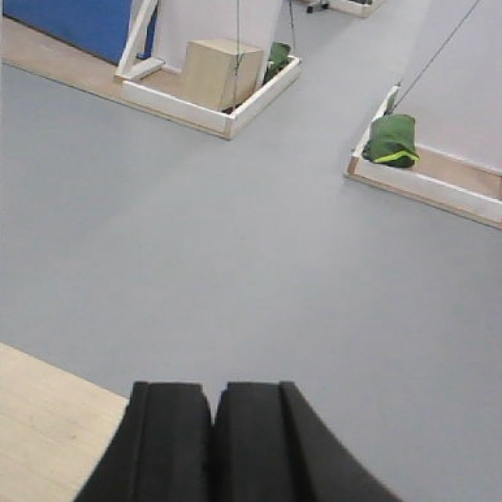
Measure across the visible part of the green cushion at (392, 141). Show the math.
Real span ≈ 19.8 cm
Edge pixels: (368, 141), (414, 141)
Span in the image = 414 - 368 = 46 px
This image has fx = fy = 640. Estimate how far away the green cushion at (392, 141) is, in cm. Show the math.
Distance = focal length * real span / span in the image = 640 * 19.8 / 46 = 275.5 cm
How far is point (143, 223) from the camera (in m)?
2.08
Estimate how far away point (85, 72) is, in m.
3.04
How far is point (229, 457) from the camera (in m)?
0.09
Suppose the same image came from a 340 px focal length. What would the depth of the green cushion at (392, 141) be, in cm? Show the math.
Distance = focal length * real span / span in the image = 340 * 19.8 / 46 = 146.3 cm
